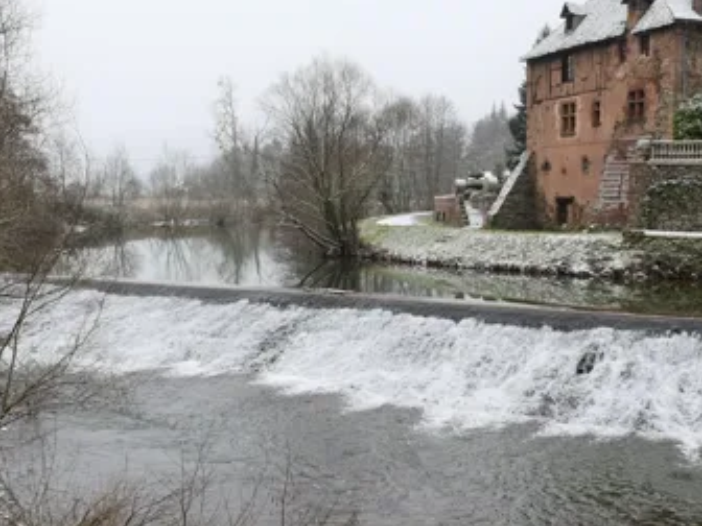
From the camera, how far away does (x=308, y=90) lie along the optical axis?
4916cm

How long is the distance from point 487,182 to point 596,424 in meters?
29.5

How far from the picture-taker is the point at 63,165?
46.8 ft

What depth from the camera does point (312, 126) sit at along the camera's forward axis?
3880cm

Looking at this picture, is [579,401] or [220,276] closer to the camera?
[579,401]

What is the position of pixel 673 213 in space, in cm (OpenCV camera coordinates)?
(1036, -159, 2748)

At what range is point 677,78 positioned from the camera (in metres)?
29.8

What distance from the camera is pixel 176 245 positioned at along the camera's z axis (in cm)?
5427

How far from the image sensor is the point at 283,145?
2364 inches

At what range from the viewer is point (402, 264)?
1434 inches

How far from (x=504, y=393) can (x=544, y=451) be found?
8.57ft

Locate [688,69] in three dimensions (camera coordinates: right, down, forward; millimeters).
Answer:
(11710, -6724, 29746)

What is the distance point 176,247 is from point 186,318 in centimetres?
3240

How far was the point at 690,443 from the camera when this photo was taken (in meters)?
11.7

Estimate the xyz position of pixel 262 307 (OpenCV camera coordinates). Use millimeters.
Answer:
(-1978, 1018, 20124)

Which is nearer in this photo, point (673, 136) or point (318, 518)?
point (318, 518)

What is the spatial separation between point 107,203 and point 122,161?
7398mm

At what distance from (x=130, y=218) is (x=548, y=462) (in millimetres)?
69012

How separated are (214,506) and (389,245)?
29.2 metres

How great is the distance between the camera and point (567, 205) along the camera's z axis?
34817 millimetres

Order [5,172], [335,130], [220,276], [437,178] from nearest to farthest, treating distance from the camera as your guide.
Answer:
[5,172], [220,276], [335,130], [437,178]

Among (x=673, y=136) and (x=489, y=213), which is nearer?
(x=673, y=136)

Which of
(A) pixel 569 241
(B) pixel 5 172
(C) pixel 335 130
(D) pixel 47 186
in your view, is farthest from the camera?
(C) pixel 335 130
